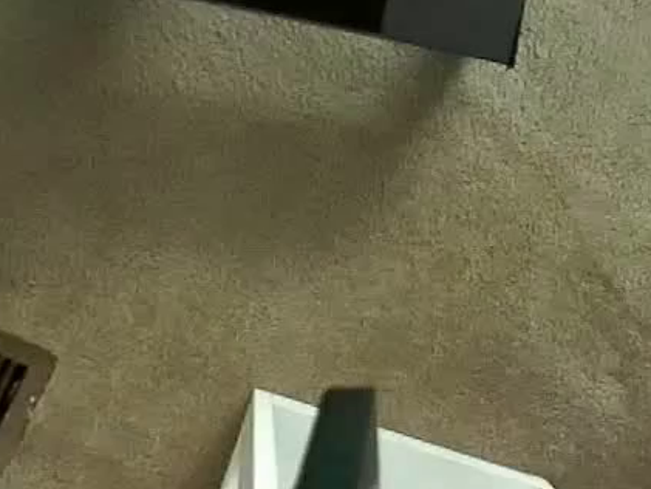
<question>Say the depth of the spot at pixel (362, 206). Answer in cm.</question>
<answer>116.5 cm.</answer>
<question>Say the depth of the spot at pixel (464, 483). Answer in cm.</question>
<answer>116.8 cm.</answer>
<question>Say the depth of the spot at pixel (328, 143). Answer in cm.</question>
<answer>116.0 cm.</answer>
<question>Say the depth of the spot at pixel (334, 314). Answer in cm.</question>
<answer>117.1 cm.</answer>
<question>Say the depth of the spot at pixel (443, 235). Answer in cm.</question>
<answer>117.4 cm.</answer>
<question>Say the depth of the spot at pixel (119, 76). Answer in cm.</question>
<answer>114.4 cm.</answer>
